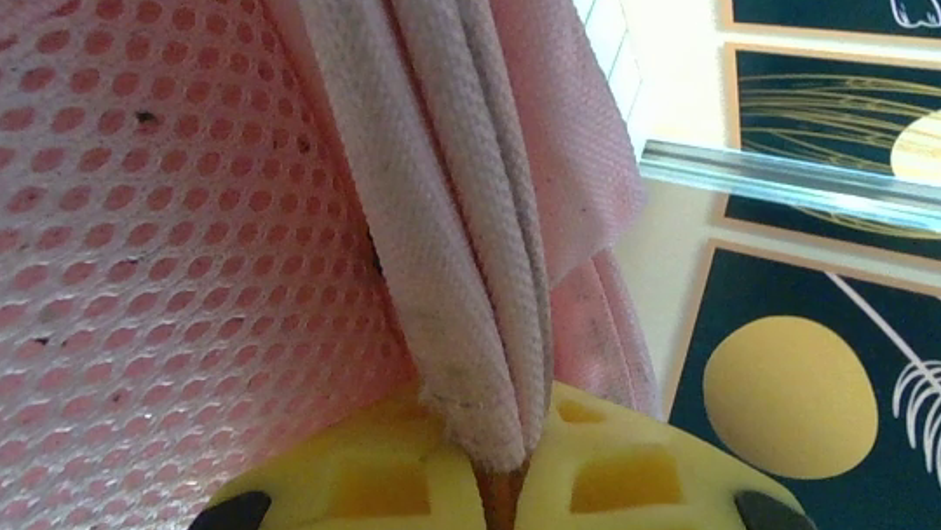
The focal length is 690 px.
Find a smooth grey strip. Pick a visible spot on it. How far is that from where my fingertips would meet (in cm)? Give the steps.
Where the fingertips would meet: pixel (481, 417), depth ≈ 9.4 cm
Smooth grey strip: pixel (882, 197), depth ≈ 81.9 cm
Forward = object depth - fingertip depth = 81.9 - 9.4 = 72.5 cm
Right of the fingertips ≈ 49.2 cm
Down from the fingertips ≈ 0.4 cm
Straight-line distance = sqrt(forward^2 + right^2 + down^2) = sqrt(72.5^2 + 49.2^2 + 0.4^2) = 87.6 cm
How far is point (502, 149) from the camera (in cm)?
7.5
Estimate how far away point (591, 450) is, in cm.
7.2
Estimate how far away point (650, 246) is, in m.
0.902
